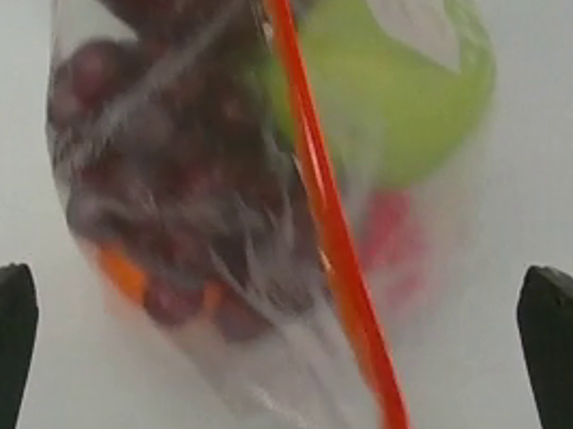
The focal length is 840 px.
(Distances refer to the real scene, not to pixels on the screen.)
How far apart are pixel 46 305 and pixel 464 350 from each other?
0.19 meters

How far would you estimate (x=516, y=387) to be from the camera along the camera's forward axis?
383 mm

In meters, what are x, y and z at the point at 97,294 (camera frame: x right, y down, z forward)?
(-0.083, 0.033, 0.365)

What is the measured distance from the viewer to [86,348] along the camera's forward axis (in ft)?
1.17

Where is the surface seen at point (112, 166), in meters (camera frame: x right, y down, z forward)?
(-0.053, -0.016, 0.253)

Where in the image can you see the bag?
(209, 166)

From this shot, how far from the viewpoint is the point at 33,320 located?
0.497ft

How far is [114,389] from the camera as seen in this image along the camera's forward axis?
13.83 inches

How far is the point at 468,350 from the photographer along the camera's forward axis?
38.4 cm

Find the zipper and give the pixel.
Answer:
(316, 187)

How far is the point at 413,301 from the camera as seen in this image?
389mm

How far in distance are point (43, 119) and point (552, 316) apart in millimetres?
308

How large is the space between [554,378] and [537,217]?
0.30 metres

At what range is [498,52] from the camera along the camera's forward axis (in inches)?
17.90

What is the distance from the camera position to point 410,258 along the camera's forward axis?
39.7 centimetres

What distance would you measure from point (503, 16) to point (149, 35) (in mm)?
283
